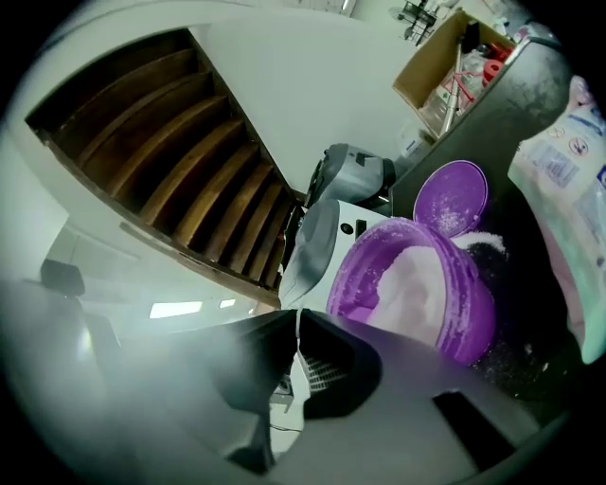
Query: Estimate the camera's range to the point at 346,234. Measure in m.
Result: 0.517 metres
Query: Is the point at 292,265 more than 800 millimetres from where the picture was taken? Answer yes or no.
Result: no
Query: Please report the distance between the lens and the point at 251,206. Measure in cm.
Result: 140.1 centimetres
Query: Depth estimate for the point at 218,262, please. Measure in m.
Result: 1.065 metres
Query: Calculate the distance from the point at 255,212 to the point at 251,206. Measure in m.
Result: 0.102 metres
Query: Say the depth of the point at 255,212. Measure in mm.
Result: 1493 millimetres
